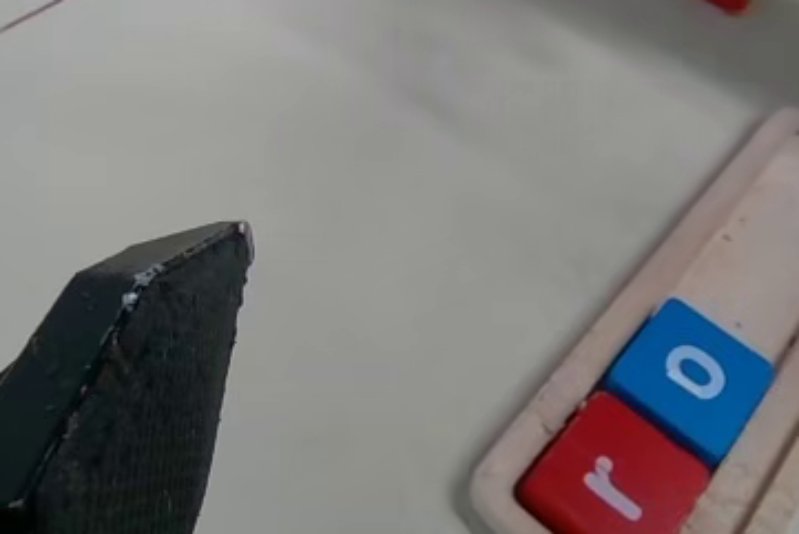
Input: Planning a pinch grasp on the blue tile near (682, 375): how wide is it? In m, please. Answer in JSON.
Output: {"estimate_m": 0.031}
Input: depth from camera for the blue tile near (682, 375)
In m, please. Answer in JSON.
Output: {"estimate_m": 0.200}
